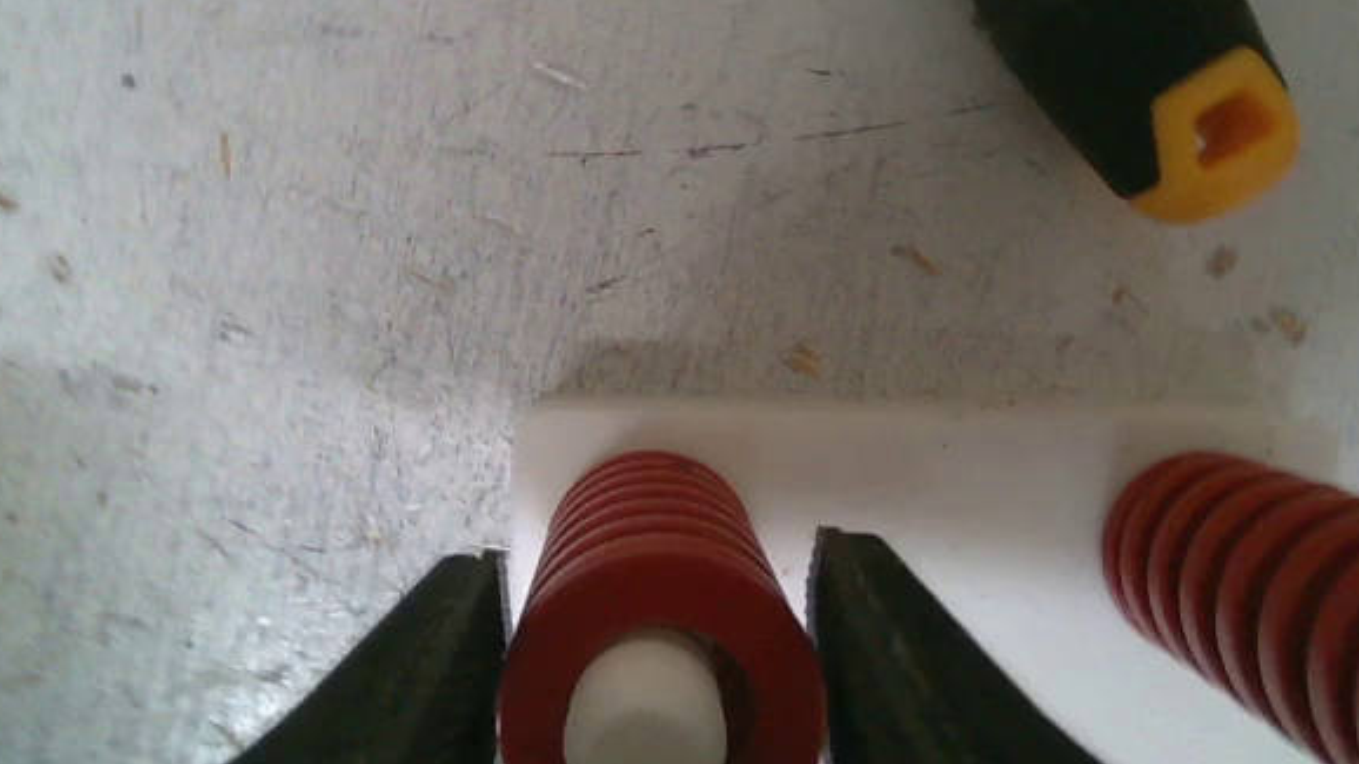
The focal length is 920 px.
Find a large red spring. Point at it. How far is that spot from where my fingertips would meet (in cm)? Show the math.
Where the fingertips would meet: at (643, 586), depth ≈ 9.6 cm
Large red spring: at (654, 581), depth ≈ 8.0 cm
Forward = object depth - fingertip depth = 8.0 - 9.6 = -1.6 cm
Right of the fingertips ≈ 0.1 cm
Down from the fingertips ≈ -0.6 cm
Straight-line distance = sqrt(forward^2 + right^2 + down^2) = sqrt((-1.6)^2 + 0.1^2 + (-0.6)^2) = 1.7 cm
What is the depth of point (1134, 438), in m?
0.145
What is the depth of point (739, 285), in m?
0.145
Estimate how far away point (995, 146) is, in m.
0.145
